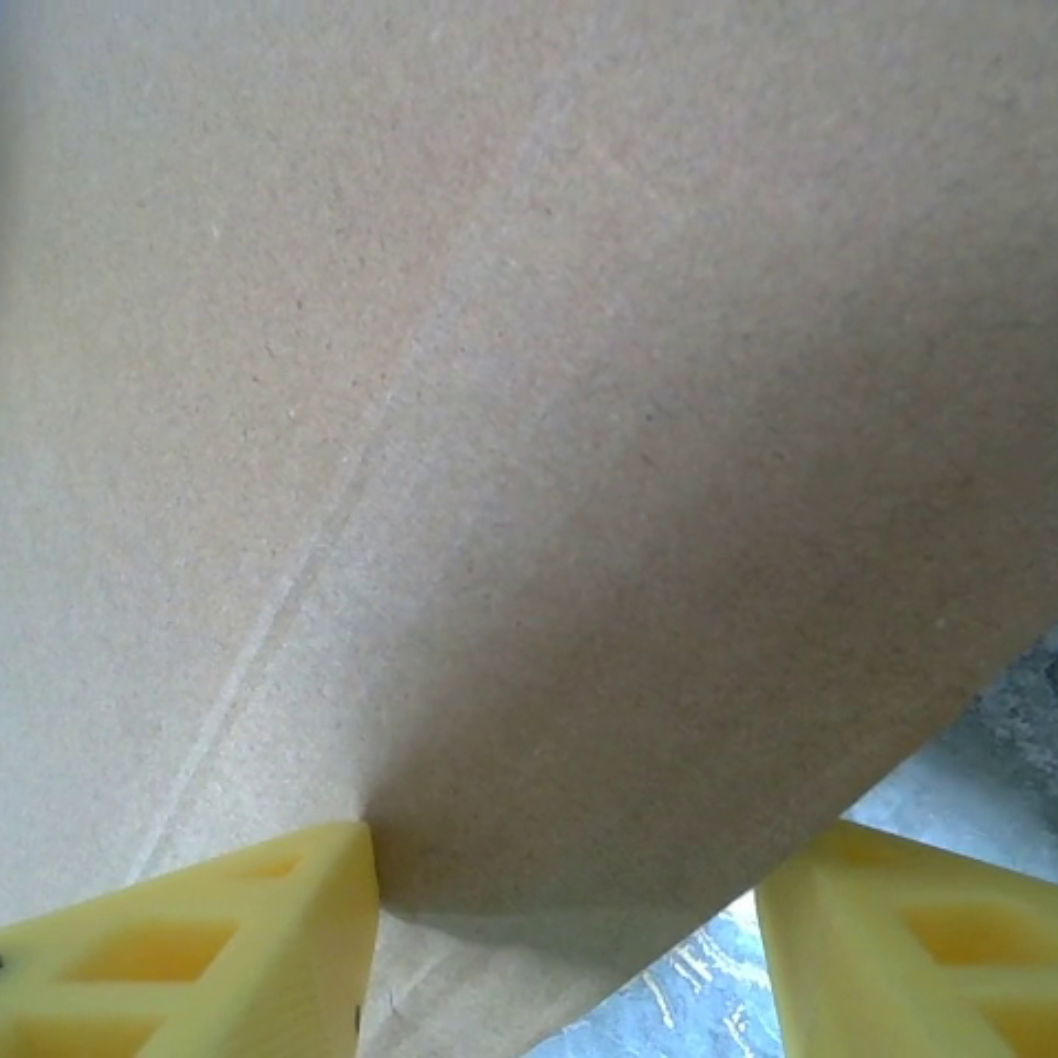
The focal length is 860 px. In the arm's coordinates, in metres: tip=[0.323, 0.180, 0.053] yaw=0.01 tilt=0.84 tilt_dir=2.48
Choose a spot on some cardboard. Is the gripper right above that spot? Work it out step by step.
Cardboard: at (521, 435)
Where the gripper would land: (565, 855)
Error right in the image ≈ 0.007 m (as if seen from straight overhead; perspective puts the point's pixel left of the landing spot)
Error up in the image ≈ 0.044 m
Image right, in the arm's axes = (cos(yaw), sin(yaw)) = (cos(0.01), sin(0.01)) = (1.000, 0.010)
Image up, in the arm's axes = (-sin(yaw), cos(yaw)) = (-0.010, 1.000)
Move = error right · image right + error up · image up = 0.007 · (1.000, 0.010) + 0.044 · (-0.010, 1.000) = (0.007, 0.044) m
Goal = tip + move = (0.323, 0.180) + (0.007, 0.044) = (0.330, 0.224) m
Distance to move = √(0.007² + 0.044²) = 0.045 m
Lined up (within 0.02 m)? 0.045 ≥ 0.02, so no
